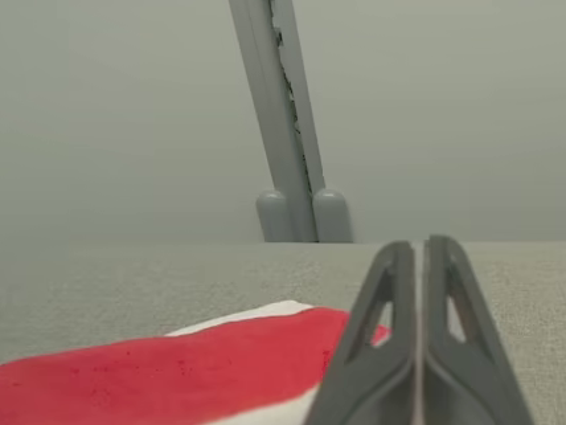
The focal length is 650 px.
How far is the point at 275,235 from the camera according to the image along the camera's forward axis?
80.5 cm

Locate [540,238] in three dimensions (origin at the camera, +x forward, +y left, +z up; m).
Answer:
(0.704, -0.291, -0.031)

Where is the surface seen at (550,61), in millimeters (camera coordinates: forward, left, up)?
(606, -262, 149)

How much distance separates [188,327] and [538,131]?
17.64 inches

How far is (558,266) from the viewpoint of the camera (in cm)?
35.8

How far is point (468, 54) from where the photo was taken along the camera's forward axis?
630mm

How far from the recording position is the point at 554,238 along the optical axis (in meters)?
0.70

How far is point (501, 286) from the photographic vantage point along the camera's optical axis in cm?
34.8

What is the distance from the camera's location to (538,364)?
0.28m

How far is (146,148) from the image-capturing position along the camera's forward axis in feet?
2.65

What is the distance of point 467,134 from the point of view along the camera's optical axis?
0.67 metres

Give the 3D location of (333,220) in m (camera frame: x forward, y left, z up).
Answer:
(0.780, -0.062, -0.010)

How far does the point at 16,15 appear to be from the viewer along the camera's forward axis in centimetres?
76.4

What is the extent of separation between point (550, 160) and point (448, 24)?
0.597ft

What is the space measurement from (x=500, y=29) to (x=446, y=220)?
229 millimetres

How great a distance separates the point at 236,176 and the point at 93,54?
0.20 meters

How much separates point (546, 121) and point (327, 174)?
25.5 cm

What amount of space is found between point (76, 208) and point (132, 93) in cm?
19.2
